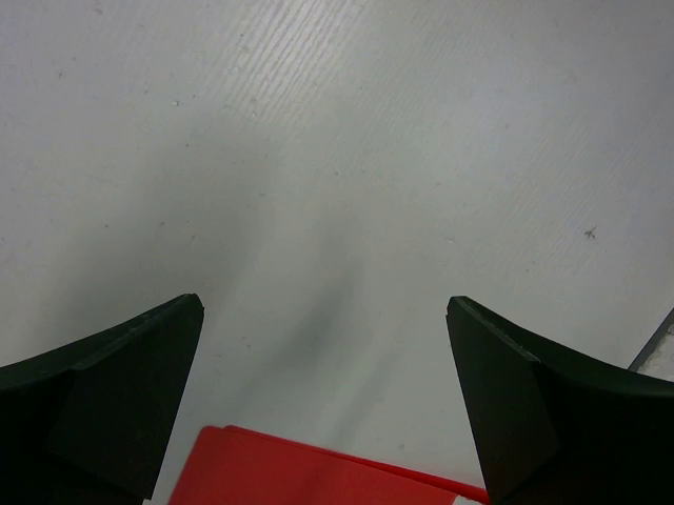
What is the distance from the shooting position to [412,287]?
0.270 metres

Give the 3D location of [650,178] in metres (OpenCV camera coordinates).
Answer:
(0.220, -0.057, 0.288)

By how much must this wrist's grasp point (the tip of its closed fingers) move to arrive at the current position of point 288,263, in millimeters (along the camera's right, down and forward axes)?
(-25, -13, 97)

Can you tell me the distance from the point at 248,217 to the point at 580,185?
22.2cm

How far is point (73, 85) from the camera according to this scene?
0.197 meters

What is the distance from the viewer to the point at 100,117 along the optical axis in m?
0.203

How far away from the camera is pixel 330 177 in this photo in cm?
23.8

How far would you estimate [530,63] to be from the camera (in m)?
0.245

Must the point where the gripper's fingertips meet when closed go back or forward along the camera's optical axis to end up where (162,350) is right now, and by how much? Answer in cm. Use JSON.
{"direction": "back", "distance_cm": 3.2}

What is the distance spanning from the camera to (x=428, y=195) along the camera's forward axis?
25.4 cm

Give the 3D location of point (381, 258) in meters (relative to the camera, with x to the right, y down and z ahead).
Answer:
(0.026, 0.000, 0.259)

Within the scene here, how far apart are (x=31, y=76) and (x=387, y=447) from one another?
310 millimetres

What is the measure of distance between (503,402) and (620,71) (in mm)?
263

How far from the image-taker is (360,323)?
10.58 inches

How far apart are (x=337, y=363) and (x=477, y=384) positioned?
163 mm

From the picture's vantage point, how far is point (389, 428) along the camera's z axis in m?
0.298

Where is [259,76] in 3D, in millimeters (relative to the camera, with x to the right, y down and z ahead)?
(-42, -95, 214)

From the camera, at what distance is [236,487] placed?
28.1 centimetres

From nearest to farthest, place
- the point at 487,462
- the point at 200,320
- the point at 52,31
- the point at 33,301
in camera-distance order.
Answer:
the point at 487,462
the point at 200,320
the point at 52,31
the point at 33,301

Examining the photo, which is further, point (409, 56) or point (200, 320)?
point (409, 56)

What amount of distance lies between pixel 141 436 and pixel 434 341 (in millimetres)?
215

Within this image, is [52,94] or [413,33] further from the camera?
[413,33]

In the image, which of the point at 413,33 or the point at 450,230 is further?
the point at 450,230

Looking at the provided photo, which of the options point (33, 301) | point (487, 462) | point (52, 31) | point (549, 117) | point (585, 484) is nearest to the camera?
point (585, 484)

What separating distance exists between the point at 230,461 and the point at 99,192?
0.620ft

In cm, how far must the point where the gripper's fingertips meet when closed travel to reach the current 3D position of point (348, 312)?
11.7

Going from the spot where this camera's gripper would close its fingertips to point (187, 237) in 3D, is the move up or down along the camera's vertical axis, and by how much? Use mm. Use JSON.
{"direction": "up", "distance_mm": 28}
